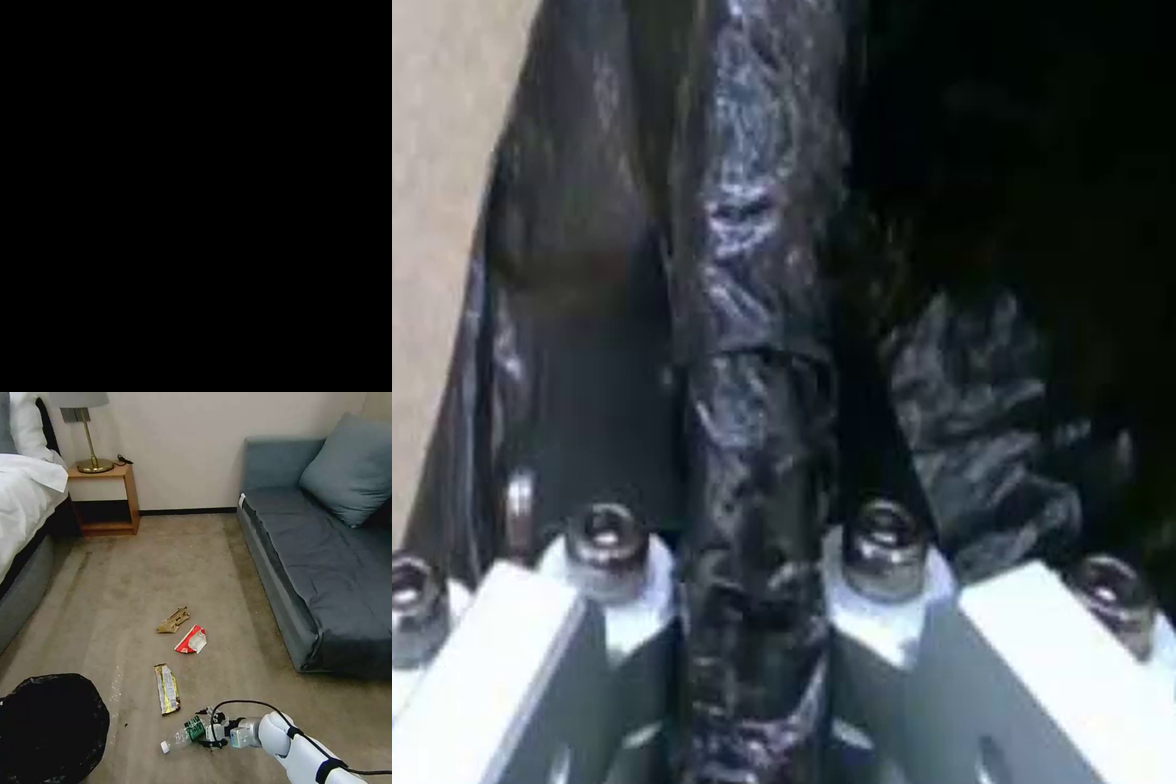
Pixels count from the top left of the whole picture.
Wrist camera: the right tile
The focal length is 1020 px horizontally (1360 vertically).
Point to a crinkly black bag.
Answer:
(761, 144)

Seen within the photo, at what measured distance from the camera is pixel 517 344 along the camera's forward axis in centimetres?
12.5

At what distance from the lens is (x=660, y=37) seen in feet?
0.41

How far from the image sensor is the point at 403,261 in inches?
18.41

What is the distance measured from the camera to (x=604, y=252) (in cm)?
12.2

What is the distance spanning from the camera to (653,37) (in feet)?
0.41

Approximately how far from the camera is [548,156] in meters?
0.13
